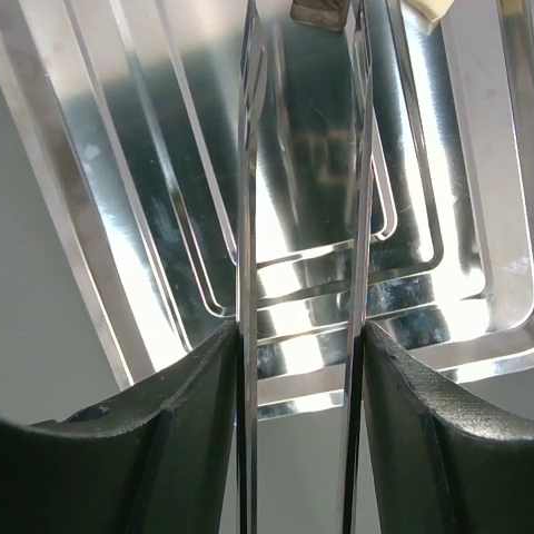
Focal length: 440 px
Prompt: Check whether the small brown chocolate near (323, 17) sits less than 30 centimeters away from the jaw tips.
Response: Yes.

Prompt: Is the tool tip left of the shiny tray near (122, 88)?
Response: No.

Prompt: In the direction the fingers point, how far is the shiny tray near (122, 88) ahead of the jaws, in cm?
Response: 13.0 centimeters.

